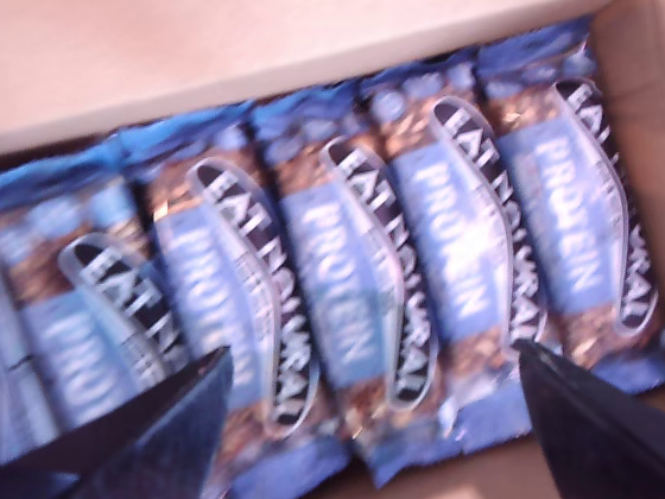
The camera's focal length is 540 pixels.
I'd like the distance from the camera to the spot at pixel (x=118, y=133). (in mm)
The depth is 166 millimetres.
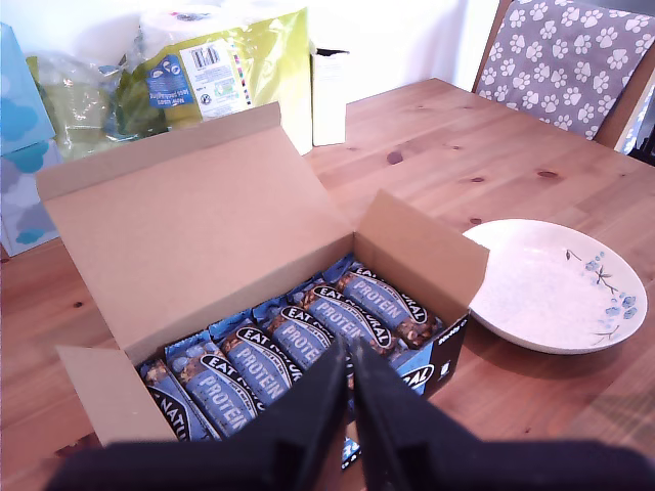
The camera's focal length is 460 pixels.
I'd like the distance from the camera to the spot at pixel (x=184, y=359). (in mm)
The depth is 359 millimetres.
